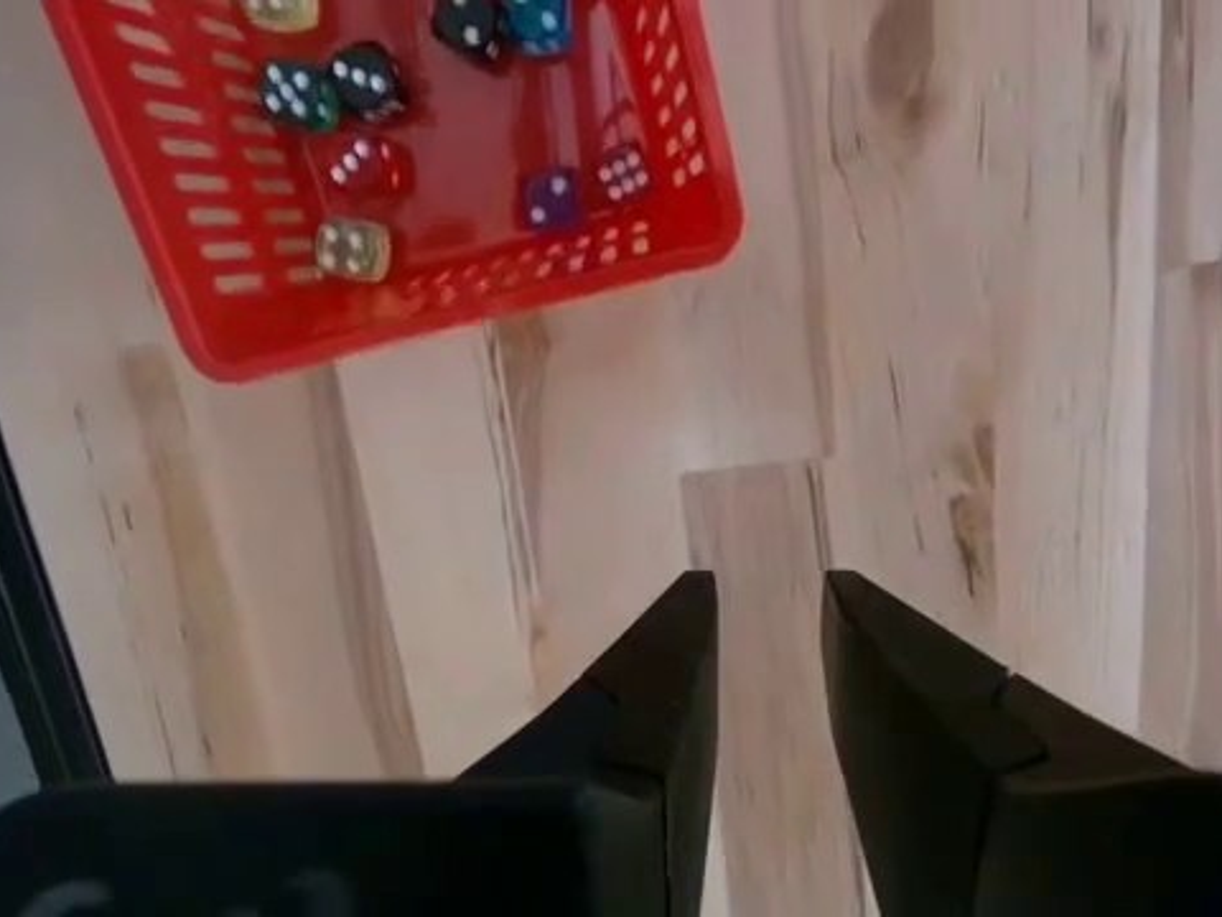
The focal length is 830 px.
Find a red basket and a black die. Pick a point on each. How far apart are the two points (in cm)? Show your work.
Red basket: at (222, 192), depth ≈ 17.8 cm
Black die: at (365, 75), depth ≈ 19.3 cm
Offset in the image plane ≈ 4.1 cm
Depth offset = 19.3 - 17.8 = 1.5 cm
Total distance = √(offset in the image plane² + depth offset²) = √(4.1² + 1.5²) = 4.4 cm
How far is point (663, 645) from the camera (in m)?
0.08
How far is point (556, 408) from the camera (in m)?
0.23
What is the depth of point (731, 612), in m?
0.24
